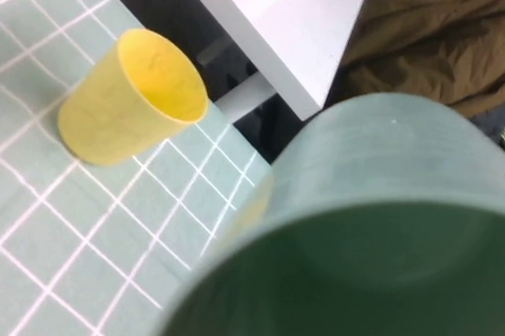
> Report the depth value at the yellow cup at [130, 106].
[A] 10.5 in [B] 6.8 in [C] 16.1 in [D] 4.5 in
[C] 16.1 in
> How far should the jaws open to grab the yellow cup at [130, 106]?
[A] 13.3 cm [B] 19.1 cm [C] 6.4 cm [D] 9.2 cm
[C] 6.4 cm
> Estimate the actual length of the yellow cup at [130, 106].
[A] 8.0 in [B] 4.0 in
[B] 4.0 in
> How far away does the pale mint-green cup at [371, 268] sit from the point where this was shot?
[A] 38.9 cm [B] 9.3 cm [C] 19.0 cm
[C] 19.0 cm
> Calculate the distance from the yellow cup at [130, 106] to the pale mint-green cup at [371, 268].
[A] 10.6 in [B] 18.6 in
[A] 10.6 in
